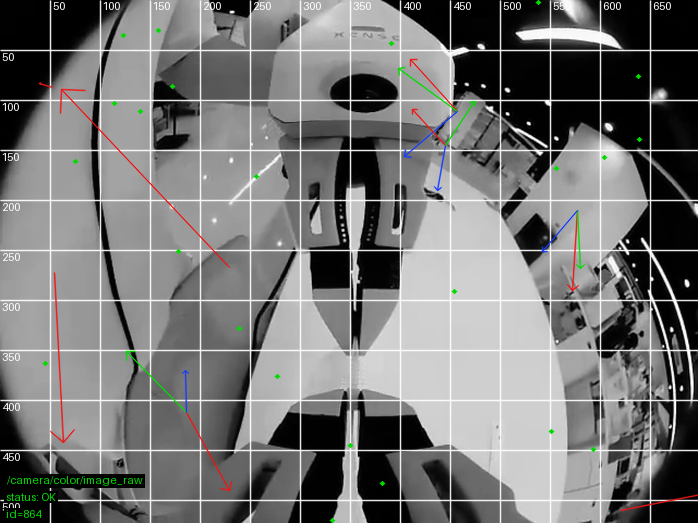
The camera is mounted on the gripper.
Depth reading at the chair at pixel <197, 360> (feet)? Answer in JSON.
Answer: {"result_ft": 0.9}
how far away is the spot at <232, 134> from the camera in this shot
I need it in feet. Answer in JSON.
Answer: {"result_ft": 9.1}
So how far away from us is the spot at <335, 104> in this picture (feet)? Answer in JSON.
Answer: {"result_ft": 0.2}
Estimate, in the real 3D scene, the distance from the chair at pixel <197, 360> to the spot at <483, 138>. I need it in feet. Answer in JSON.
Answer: {"result_ft": 24.0}
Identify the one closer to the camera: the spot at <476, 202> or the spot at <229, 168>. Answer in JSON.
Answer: {"result": "spot at <476, 202>"}
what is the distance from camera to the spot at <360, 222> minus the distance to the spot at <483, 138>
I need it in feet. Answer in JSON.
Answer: {"result_ft": -13.4}
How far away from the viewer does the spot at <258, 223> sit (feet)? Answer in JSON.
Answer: {"result_ft": 6.4}
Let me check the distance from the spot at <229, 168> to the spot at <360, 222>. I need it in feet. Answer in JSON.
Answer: {"result_ft": 8.1}
